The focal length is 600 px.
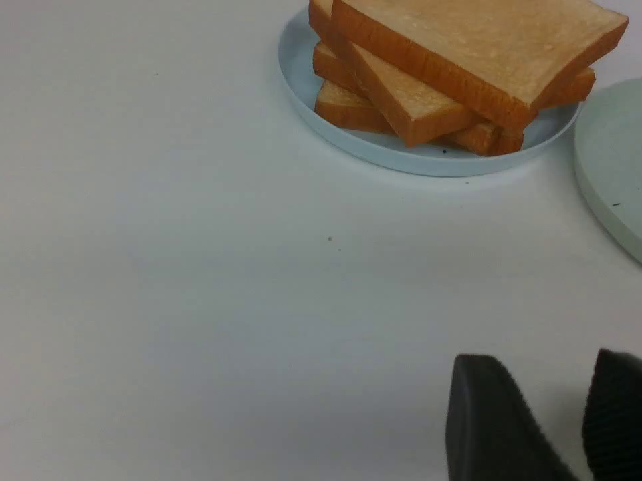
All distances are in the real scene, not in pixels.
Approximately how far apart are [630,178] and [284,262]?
20.5 cm

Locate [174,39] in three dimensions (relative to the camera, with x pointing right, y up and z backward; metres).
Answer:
(-0.096, 0.132, -0.398)

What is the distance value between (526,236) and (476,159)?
4.8 centimetres

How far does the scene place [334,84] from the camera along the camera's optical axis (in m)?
0.349

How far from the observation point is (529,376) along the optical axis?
251 millimetres

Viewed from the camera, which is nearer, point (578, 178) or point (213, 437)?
point (213, 437)

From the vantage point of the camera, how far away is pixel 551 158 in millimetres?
350

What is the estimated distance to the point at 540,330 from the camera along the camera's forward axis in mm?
267

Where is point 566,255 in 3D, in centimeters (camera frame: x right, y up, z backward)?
(12.1, -0.7, -30.0)

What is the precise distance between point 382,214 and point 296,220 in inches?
1.74

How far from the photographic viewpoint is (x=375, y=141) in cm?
34.5

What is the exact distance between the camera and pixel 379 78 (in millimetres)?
300

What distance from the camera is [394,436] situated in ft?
0.743

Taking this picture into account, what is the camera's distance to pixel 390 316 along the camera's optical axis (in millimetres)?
263

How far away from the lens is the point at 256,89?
0.369 metres

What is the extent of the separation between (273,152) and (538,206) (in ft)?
0.473

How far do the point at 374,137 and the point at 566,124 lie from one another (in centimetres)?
10.9

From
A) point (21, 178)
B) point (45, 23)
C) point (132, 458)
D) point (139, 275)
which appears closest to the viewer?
point (132, 458)

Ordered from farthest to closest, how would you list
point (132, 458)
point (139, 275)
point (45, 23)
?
point (45, 23) → point (139, 275) → point (132, 458)

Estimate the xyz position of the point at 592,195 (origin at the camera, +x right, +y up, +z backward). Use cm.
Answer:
(14.0, 2.3, -31.5)

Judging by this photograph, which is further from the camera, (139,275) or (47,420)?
(139,275)

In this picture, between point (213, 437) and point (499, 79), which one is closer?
point (213, 437)

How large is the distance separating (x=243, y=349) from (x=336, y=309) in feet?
0.147
